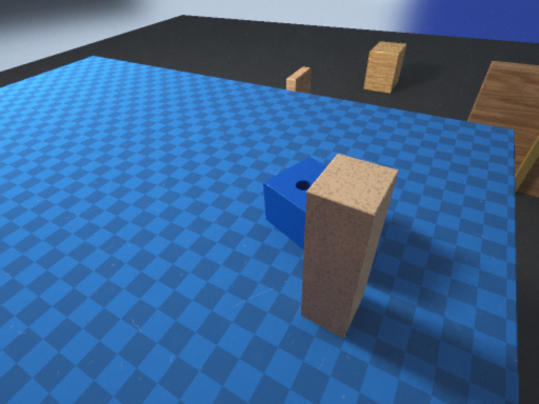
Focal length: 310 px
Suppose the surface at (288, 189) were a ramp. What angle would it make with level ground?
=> 0 degrees
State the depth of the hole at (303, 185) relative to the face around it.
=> 15 mm
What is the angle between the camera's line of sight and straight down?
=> 48 degrees
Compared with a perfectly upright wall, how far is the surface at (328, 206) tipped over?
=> 0 degrees
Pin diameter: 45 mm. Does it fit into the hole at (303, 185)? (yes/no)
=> no
